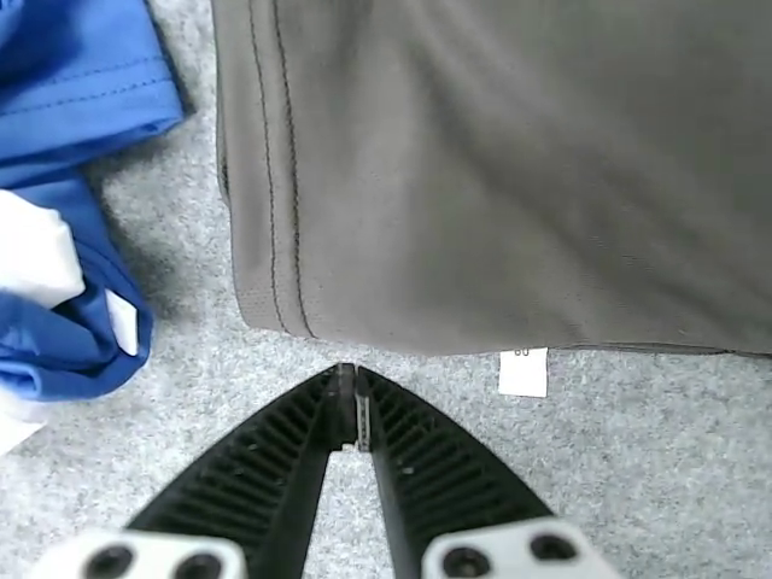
For my lab report, what is the width of the small white tag at (524, 372)? [cm]

1.6 centimetres

Depth estimate for the small white tag at (524, 372), please. [cm]

18.2 centimetres

What's the camera's distance to the blue cloth at (83, 83)? [cm]

14.4 centimetres

